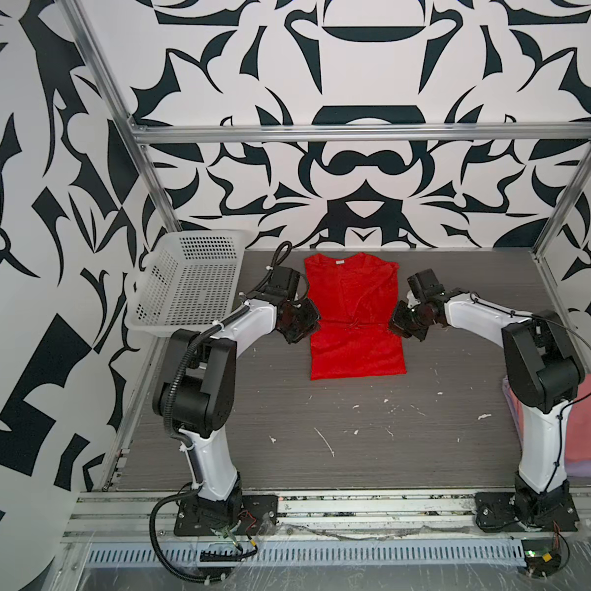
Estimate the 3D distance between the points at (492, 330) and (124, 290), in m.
0.880
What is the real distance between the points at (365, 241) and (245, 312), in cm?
69.8
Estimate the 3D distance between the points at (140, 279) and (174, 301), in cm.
11.9
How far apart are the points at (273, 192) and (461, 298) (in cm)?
66.5
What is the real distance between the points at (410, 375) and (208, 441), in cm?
55.6
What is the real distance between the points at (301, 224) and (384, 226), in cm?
27.1
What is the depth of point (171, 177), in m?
1.068
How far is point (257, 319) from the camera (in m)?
0.644
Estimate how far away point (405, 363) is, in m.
0.977
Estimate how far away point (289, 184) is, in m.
1.110
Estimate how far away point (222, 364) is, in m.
0.507
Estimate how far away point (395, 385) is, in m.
0.935
